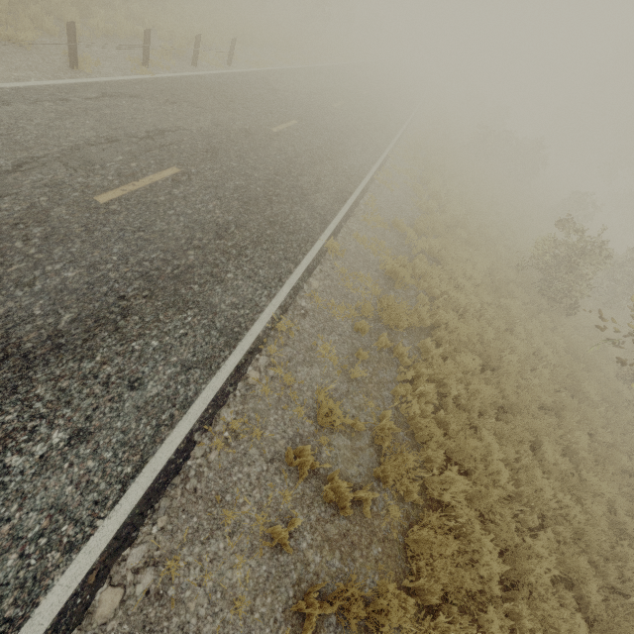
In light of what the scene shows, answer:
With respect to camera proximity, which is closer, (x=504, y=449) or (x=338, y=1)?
(x=504, y=449)

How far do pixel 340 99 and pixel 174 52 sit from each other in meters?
9.18

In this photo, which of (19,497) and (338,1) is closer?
(19,497)

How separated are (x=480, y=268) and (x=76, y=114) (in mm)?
12571

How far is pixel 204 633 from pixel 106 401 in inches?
106

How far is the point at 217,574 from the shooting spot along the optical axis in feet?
11.6

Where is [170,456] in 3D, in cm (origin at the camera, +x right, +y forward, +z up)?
(-181, 392, -172)

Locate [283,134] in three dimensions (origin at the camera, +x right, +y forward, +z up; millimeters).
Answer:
(-1186, 11328, 6531)

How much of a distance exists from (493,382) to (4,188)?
34.9ft

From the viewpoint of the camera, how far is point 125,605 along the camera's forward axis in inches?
122

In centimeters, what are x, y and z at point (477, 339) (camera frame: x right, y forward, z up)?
(471, 928, -65)

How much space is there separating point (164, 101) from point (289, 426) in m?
9.73

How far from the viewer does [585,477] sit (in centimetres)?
690

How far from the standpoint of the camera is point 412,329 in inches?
318

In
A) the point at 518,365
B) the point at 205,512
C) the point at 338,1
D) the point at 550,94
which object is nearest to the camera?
the point at 205,512

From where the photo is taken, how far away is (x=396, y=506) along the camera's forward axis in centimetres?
489

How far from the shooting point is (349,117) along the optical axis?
16609 mm

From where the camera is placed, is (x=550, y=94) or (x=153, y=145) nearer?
(x=153, y=145)

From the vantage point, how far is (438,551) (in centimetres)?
443

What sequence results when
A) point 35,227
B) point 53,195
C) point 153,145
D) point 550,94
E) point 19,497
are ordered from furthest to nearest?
point 550,94 → point 153,145 → point 53,195 → point 35,227 → point 19,497

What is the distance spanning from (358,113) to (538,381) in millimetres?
16623
